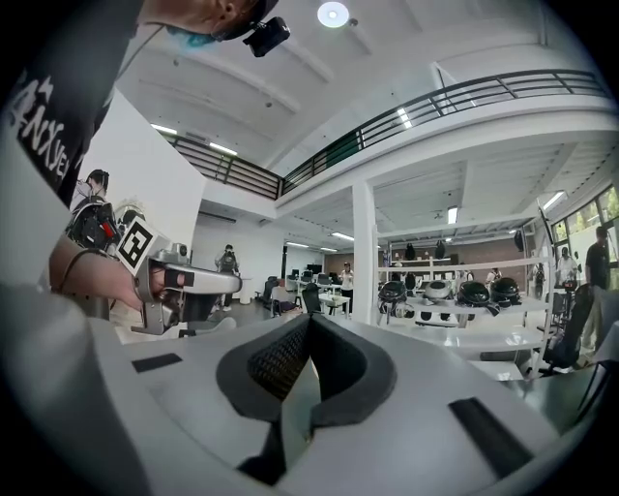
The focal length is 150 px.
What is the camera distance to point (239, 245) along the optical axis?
4.15 metres

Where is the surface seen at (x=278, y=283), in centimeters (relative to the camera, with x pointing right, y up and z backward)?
(-96.0, -114.9, -424.7)

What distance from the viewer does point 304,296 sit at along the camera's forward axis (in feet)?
8.62

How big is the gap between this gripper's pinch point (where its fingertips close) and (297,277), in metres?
5.92

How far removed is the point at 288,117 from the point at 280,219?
140.95 inches

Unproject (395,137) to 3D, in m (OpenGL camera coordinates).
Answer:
(1.074, 1.363, -1.451)

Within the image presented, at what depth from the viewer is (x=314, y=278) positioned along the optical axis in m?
5.85

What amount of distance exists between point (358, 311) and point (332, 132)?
5.52 m

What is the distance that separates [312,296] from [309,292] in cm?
11.0

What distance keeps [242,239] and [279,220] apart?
140.0 centimetres

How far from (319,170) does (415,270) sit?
8.932 ft

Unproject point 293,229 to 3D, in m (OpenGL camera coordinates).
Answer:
(-0.593, 0.567, -5.177)

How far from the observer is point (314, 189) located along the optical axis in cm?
265.4

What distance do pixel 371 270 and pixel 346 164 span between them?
5.201ft

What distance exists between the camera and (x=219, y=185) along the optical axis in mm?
2823

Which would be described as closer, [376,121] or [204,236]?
[376,121]

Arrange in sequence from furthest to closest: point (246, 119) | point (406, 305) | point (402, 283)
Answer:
point (246, 119)
point (402, 283)
point (406, 305)

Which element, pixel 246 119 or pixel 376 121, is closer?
pixel 376 121

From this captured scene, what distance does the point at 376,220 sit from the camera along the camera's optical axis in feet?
12.75

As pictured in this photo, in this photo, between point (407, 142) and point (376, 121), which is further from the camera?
point (376, 121)

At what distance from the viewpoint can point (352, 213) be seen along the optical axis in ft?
11.69

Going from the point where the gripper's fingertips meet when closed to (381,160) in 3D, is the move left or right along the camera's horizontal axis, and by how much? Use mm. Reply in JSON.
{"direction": "right", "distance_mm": 962}

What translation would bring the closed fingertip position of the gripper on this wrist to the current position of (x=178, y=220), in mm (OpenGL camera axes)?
(-1302, 297, -1051)

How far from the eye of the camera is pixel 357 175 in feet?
6.44

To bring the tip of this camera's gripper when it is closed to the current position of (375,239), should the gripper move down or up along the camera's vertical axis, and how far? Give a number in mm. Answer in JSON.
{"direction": "up", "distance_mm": 118}

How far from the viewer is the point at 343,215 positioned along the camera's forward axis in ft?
12.37

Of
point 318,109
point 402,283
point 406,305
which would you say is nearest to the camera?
point 406,305
